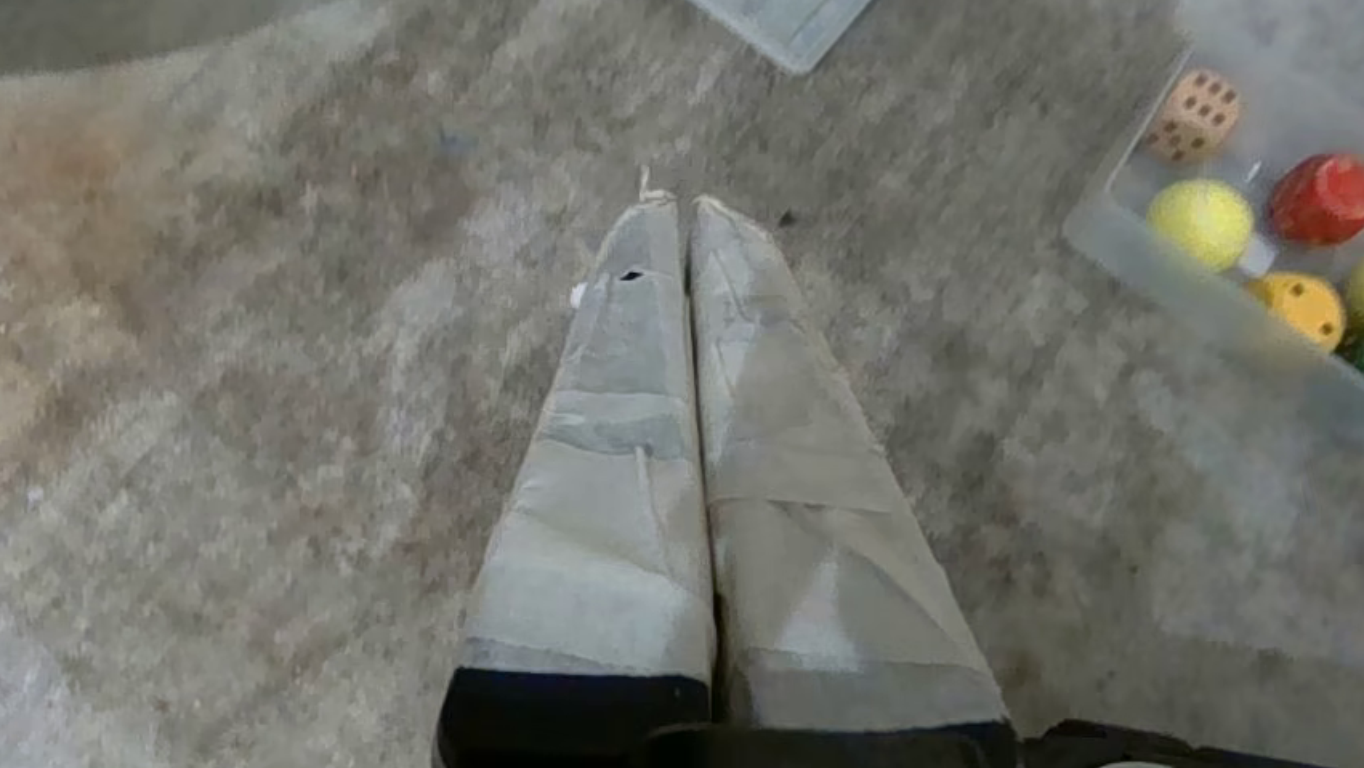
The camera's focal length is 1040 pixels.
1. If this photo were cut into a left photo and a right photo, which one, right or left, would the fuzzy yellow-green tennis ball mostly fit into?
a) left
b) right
b) right
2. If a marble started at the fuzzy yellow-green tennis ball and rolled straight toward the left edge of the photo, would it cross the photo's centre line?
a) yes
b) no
a) yes
